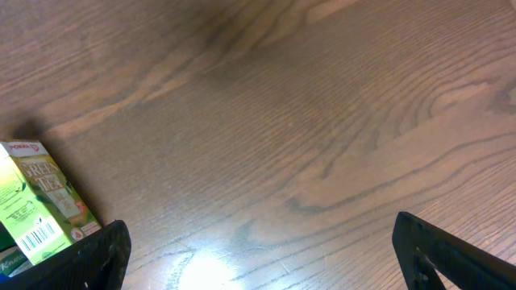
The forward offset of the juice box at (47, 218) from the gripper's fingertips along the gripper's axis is 11.3cm.
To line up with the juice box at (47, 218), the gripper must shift left.
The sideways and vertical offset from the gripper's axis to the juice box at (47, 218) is 19.0cm to the left and 8.9cm down.
